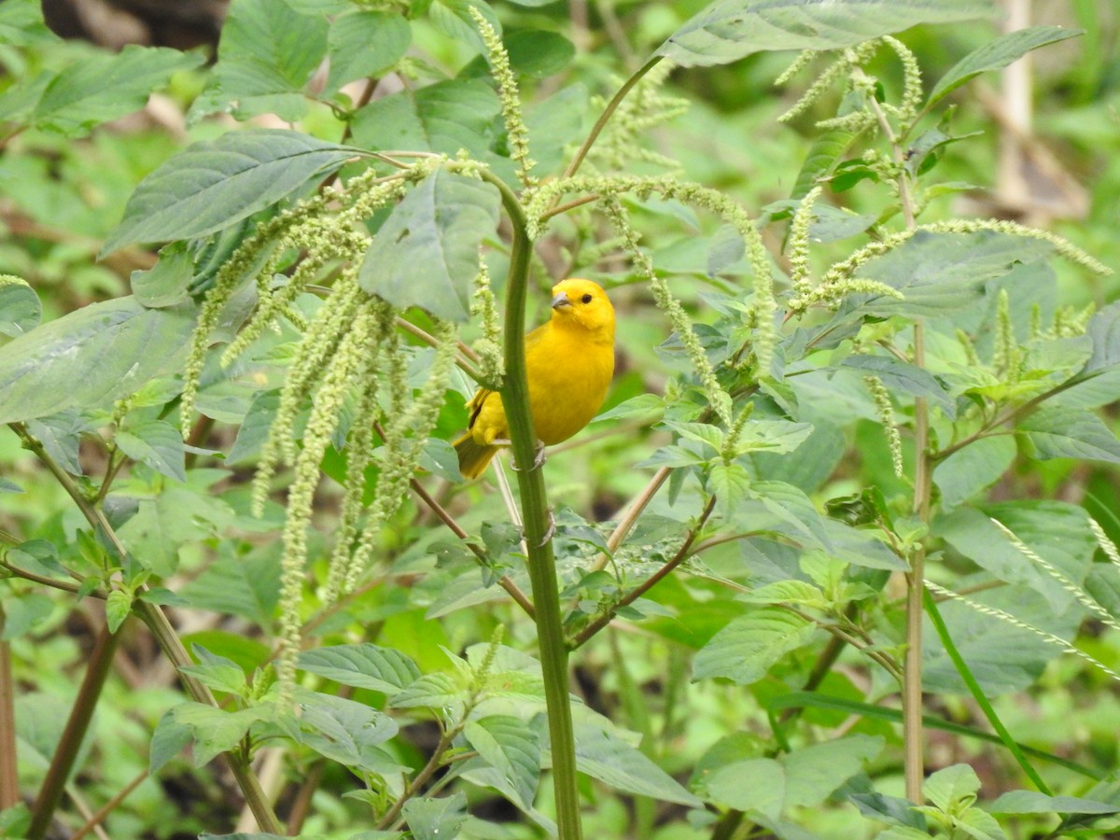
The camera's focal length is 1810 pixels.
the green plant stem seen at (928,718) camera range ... 112 cm
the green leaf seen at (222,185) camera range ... 85 cm
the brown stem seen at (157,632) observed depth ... 101 cm
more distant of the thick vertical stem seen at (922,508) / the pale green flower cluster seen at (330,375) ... The thick vertical stem
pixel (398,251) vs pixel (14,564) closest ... Pixel (398,251)
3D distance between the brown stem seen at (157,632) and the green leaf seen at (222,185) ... 29 cm
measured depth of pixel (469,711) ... 97 cm
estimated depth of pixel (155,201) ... 86 cm
